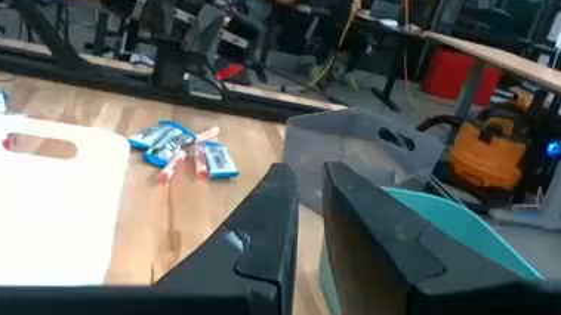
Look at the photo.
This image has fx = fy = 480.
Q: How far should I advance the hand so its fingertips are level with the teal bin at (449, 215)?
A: About 28.0 cm along the axis.
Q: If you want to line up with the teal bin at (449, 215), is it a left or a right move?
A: Easy: right.
